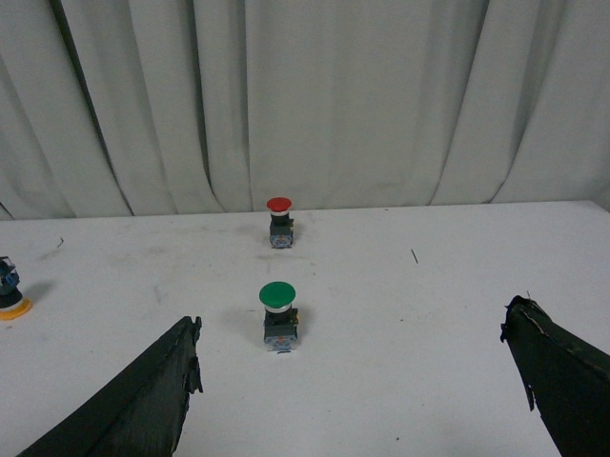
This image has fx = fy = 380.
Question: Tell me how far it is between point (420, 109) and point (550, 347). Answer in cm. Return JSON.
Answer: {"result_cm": 58.0}

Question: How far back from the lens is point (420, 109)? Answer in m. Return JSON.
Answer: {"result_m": 0.601}

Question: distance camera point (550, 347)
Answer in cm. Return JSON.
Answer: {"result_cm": 8.2}

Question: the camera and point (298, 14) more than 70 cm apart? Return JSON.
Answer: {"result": false}

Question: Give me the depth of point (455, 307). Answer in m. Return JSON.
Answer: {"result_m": 0.483}

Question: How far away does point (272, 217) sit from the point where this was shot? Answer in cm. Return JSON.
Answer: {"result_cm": 58.4}

